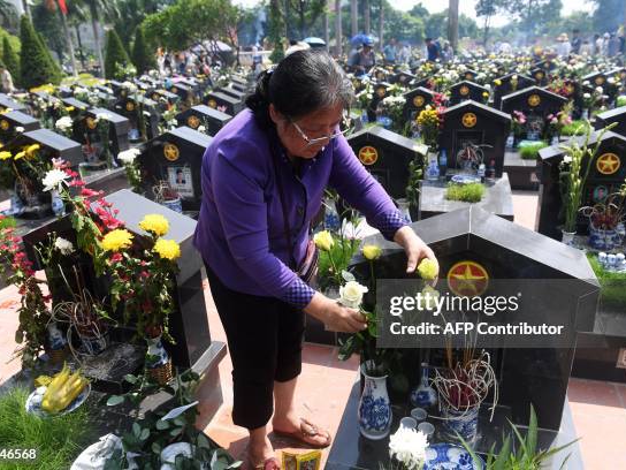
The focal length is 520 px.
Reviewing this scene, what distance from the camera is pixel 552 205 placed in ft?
14.7

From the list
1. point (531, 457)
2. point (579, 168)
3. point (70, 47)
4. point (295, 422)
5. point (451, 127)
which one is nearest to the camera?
point (531, 457)

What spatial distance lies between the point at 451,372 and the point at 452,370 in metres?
0.08

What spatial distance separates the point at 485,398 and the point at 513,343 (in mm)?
271

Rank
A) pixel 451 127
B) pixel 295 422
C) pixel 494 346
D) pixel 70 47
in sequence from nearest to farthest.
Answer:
pixel 494 346 < pixel 295 422 < pixel 451 127 < pixel 70 47

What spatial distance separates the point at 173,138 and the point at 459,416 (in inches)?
169

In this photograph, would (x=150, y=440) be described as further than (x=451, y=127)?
No

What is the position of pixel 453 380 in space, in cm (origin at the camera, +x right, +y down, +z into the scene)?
(57, 58, 207)

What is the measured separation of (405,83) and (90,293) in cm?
1268

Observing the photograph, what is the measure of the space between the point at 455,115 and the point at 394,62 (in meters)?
16.3

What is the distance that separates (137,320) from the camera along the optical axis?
102 inches

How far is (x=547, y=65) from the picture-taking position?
53.3ft

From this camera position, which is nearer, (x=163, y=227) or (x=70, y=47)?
(x=163, y=227)

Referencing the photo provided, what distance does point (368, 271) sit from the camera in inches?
86.1

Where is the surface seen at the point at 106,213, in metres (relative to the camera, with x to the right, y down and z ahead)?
(-0.95, -0.10, 2.37)

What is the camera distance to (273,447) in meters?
2.59

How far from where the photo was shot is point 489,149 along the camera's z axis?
20.3ft

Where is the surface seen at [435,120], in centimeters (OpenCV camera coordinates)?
(151, -141, 637)

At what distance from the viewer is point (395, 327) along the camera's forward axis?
6.92 ft

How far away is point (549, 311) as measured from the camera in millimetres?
2068

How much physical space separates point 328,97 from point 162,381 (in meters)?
1.73

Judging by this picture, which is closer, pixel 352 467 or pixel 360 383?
pixel 352 467

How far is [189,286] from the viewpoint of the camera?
257cm
